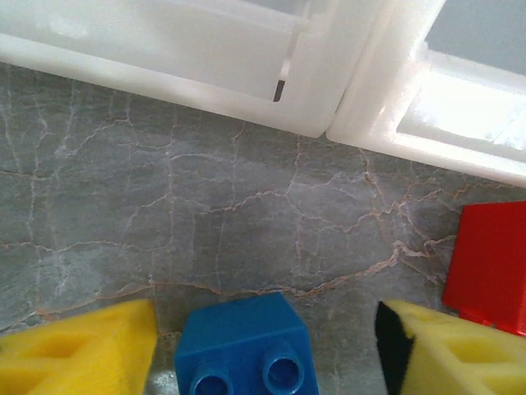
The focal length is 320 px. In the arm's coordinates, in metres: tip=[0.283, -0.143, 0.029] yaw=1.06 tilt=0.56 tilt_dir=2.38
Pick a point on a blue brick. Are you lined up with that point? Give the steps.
Blue brick: pixel (246, 346)
Where the gripper would land: (263, 318)
Gap right in the image ≈ -0.007 m
Gap up in the image ≈ -0.002 m
Image right, in the arm's axes = (cos(yaw), sin(yaw)) = (cos(1.06), sin(1.06)) = (0.489, 0.872)
Image up, in the arm's axes = (-sin(yaw), cos(yaw)) = (-0.872, 0.489)
Move = gap right × image right + gap up × image up = -0.007 × (0.489, 0.872) + (-0.002) × (-0.872, 0.489) = (-0.002, -0.007) m
New position = tip + move = (0.283, -0.143) + (-0.002, -0.007) = (0.281, -0.150) m
Distance to move = √((-0.002)² + (-0.007)²) = 0.007 m
Lined up (within 0.02 m)? 0.007 < 0.02, so yes
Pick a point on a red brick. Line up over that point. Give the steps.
Red brick: pixel (489, 267)
Where the gripper would land: (263, 318)
Gap right in the image ≈ 0.073 m
Gap up in the image ≈ 0.012 m
Image right, in the arm's axes = (cos(yaw), sin(yaw)) = (cos(1.06), sin(1.06)) = (0.489, 0.872)
Image up, in the arm's axes = (-sin(yaw), cos(yaw)) = (-0.872, 0.489)
Move = gap right × image right + gap up × image up = 0.073 × (0.489, 0.872) + 0.012 × (-0.872, 0.489) = (0.025, 0.070) m
New position = tip + move = (0.283, -0.143) + (0.025, 0.070) = (0.308, -0.073) m
Distance to move = √(0.025² + 0.070²) = 0.074 m
Lined up already (within 0.02 m)? 0.074 ≥ 0.02, so no
